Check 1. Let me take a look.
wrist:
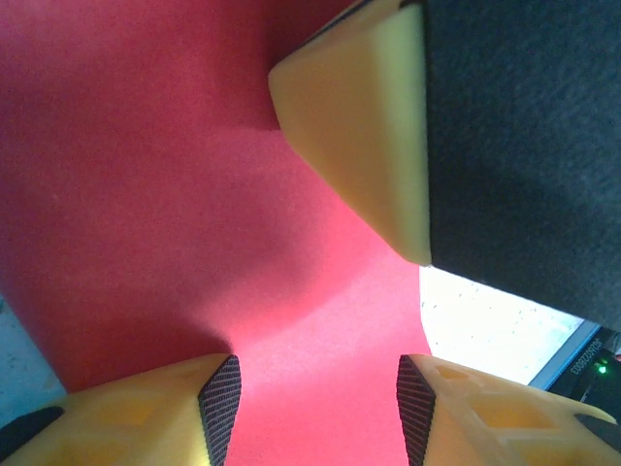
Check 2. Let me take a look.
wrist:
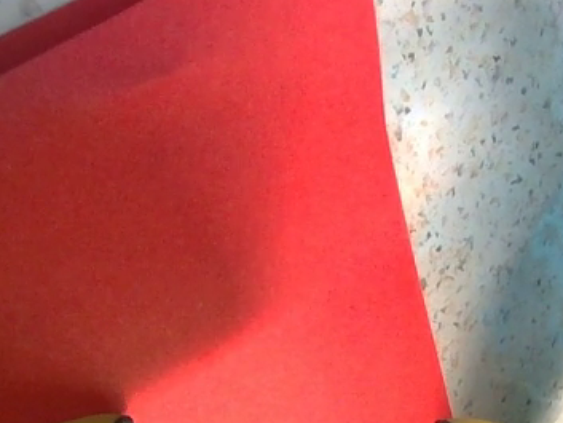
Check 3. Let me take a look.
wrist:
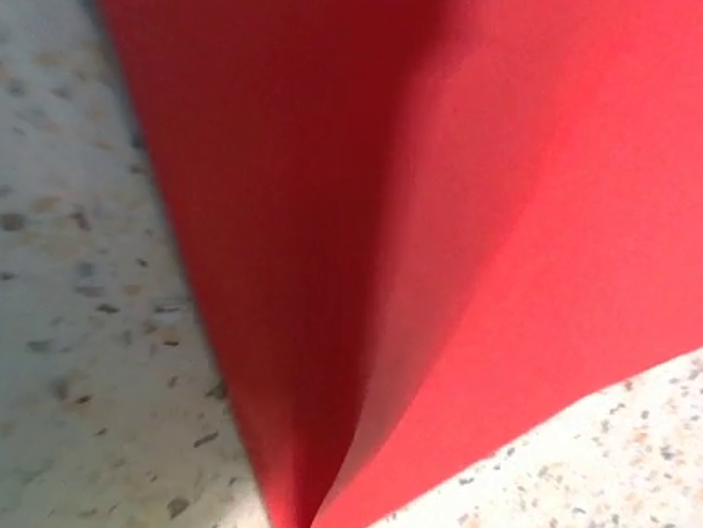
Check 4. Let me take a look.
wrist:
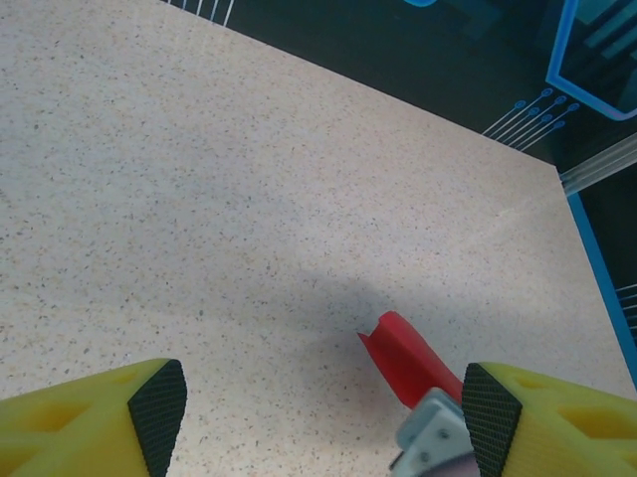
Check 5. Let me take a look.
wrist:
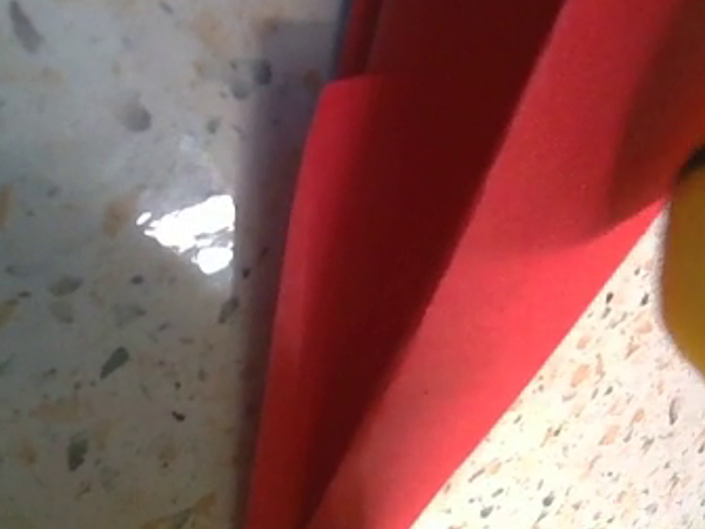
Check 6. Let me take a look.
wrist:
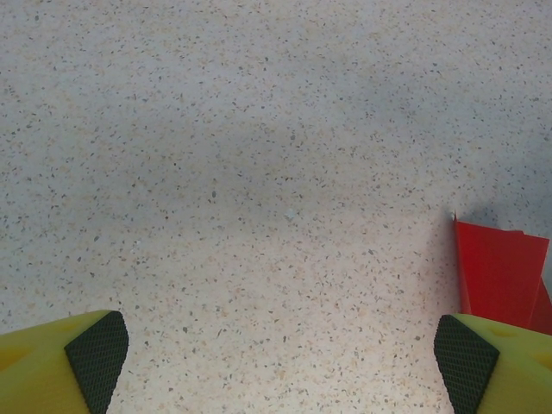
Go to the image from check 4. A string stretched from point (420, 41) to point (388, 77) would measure 73 mm.
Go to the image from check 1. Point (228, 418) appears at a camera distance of 92 mm.
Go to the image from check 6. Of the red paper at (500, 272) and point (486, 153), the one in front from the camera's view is the red paper at (500, 272).
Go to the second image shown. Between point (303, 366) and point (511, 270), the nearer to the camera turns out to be point (303, 366).
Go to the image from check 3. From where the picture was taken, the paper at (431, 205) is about 106 mm away.
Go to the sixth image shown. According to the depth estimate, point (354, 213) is 282 mm from the camera.
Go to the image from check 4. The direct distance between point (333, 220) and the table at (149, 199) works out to 212 mm.
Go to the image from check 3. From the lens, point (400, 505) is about 118 mm away.
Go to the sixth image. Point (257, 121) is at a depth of 297 mm.
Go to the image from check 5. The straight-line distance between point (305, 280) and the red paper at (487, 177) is 17 mm.
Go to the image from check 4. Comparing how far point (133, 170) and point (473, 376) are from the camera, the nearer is point (473, 376).
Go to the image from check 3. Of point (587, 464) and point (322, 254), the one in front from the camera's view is point (322, 254).
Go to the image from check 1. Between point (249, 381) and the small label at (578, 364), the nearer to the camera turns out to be point (249, 381).
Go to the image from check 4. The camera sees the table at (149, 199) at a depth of 383 mm.
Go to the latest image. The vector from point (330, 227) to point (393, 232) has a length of 54 mm.
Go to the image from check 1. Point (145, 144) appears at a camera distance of 63 mm.
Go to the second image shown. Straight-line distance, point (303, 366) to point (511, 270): 76 mm.
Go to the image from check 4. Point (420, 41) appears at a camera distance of 572 mm.
